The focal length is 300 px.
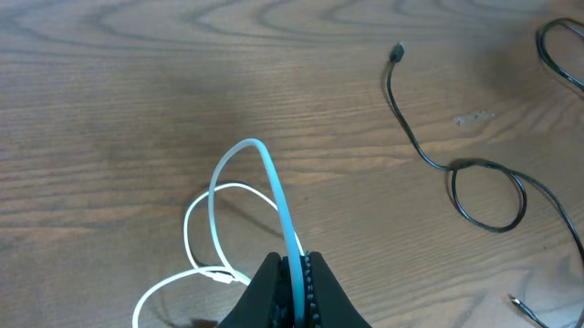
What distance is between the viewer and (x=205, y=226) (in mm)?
305

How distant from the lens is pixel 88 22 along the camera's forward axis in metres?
0.347

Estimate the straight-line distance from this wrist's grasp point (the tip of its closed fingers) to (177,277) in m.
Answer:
0.230

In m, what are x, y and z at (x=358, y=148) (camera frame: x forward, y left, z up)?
(0.381, -0.082, 0.020)

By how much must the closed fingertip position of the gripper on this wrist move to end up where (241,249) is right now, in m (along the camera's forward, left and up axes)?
(0.211, 0.054, -0.054)

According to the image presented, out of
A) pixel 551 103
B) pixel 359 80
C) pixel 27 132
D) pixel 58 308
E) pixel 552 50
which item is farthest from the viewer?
pixel 552 50

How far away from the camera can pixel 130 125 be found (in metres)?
0.320

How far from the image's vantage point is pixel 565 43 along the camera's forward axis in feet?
1.905

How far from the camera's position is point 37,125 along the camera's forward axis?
29.7 cm

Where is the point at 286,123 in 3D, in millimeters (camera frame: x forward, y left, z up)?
(368, 9, 51)

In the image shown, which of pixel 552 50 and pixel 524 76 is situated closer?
pixel 524 76

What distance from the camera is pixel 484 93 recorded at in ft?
1.559

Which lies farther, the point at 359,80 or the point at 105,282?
the point at 359,80

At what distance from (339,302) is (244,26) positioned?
40.8cm

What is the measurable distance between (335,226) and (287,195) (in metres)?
0.065

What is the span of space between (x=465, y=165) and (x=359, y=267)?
0.723 ft

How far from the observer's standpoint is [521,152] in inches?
17.82

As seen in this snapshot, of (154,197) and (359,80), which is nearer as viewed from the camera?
(154,197)

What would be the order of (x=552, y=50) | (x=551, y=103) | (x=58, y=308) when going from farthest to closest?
1. (x=552, y=50)
2. (x=551, y=103)
3. (x=58, y=308)

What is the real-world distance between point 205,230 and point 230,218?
0.028 m

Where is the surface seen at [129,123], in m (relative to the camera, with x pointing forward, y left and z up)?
(0.320, 0.179, 0.045)

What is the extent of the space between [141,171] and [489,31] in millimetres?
615

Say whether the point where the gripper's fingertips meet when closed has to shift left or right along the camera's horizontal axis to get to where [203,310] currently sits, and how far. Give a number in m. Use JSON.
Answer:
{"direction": "left", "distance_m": 0.085}

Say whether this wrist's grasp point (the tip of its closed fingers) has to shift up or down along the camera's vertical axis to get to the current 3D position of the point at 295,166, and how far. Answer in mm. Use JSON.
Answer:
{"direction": "up", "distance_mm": 32}

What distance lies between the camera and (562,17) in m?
0.608

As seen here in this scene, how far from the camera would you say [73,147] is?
298 millimetres

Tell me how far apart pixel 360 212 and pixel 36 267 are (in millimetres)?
323
